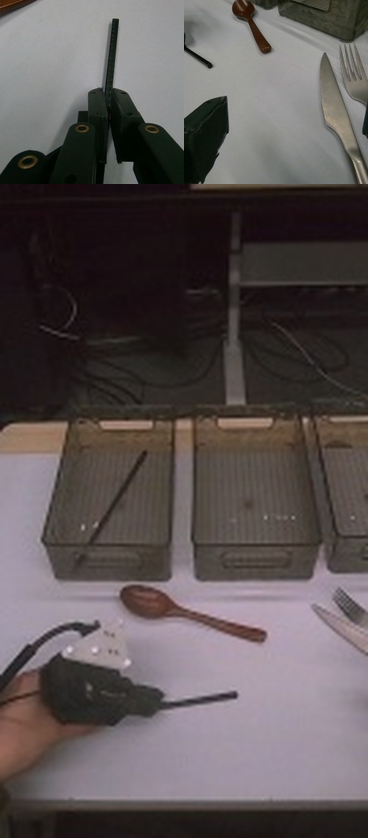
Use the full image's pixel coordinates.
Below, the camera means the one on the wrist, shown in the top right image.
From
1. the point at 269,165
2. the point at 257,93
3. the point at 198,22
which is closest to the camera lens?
the point at 269,165

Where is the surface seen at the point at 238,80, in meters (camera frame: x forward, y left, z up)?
(0.197, 0.044, 0.014)

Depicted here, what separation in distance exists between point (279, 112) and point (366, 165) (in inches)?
3.24

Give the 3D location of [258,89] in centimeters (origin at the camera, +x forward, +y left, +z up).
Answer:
(18.1, 1.8, 0.3)

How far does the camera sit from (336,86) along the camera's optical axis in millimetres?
170

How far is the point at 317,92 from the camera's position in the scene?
0.171 m

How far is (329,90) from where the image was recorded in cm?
16.8

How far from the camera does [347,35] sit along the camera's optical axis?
0.713 feet

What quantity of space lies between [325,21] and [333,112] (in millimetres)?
138

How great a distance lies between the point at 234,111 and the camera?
0.167 metres

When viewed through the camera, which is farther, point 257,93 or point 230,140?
point 257,93

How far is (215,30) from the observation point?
30.0 cm

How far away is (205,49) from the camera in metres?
0.261

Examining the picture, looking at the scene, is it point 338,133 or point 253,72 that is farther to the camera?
point 253,72

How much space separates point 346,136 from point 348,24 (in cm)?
14.6

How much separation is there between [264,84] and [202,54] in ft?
0.422

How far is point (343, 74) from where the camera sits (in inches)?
7.20
